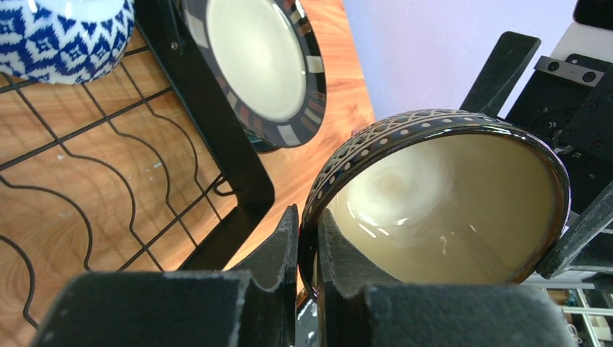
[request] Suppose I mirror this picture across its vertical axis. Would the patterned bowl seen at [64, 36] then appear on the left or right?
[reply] right
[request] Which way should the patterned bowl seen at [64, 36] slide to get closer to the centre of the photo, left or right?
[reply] right
